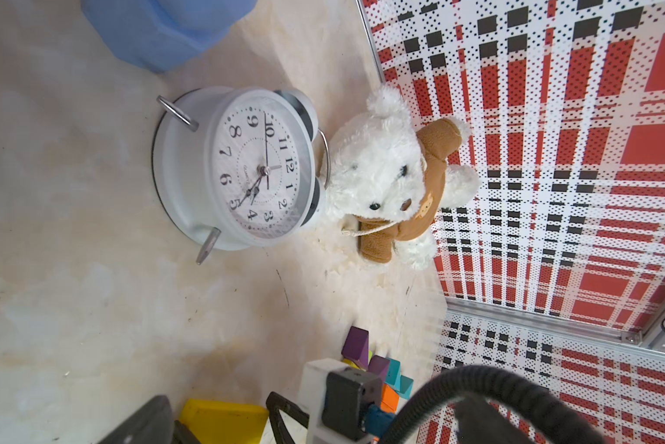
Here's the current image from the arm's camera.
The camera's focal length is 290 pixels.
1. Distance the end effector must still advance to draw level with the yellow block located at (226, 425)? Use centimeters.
9.2
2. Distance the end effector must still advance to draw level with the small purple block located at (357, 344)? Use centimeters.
24.7
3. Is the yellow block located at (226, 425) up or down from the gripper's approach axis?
down
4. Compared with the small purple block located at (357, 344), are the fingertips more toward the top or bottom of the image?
bottom
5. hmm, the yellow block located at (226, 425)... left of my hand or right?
left
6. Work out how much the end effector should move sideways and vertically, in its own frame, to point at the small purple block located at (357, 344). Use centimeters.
6.2 right, then 21.5 down
